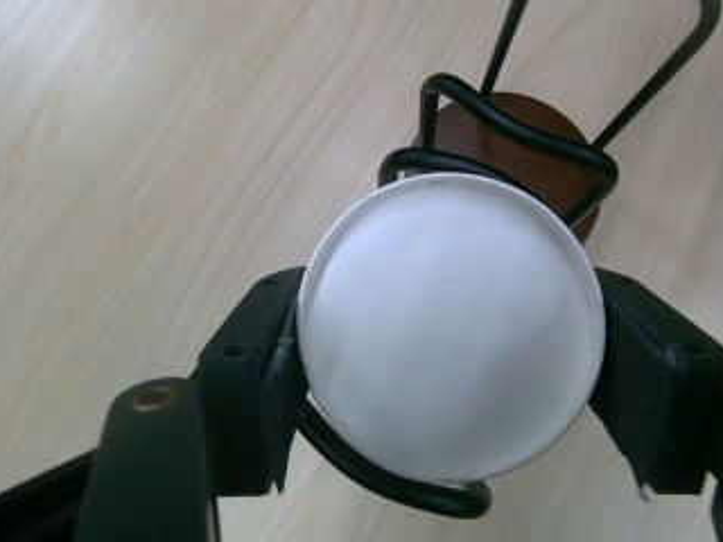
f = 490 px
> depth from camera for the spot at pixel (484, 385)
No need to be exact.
8 centimetres
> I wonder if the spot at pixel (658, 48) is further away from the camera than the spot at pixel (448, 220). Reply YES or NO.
YES
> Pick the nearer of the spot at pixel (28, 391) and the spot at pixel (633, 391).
the spot at pixel (633, 391)
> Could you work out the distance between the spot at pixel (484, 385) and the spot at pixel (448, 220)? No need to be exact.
3 centimetres
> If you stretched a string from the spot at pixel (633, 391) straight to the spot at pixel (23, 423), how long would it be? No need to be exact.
28 centimetres
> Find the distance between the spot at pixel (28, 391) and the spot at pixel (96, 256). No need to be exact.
8 centimetres
